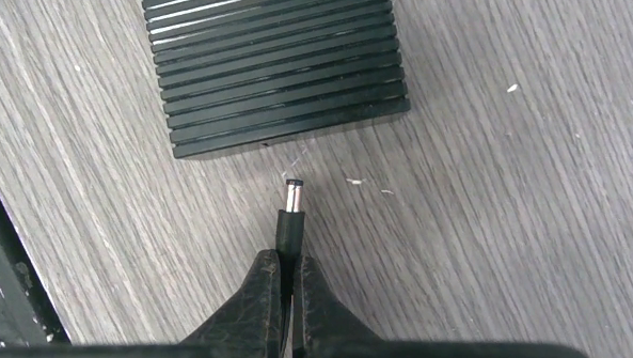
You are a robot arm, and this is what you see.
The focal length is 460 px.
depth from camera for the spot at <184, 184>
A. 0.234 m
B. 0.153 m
B
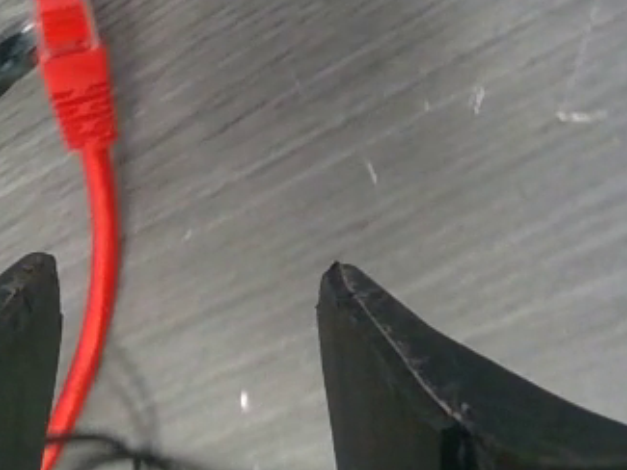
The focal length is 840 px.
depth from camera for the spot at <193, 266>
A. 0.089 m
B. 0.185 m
B
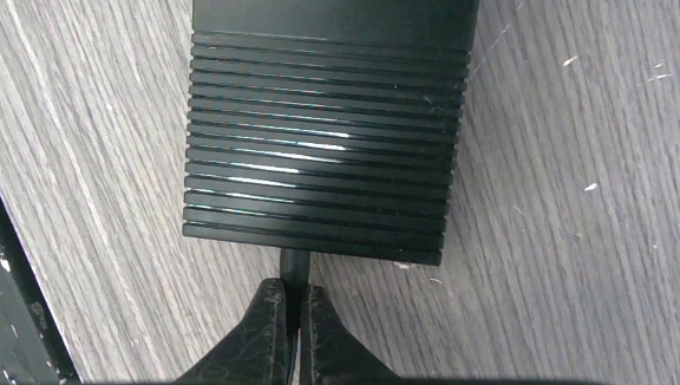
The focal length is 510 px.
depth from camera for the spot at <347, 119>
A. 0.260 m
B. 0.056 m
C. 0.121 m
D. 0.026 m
C
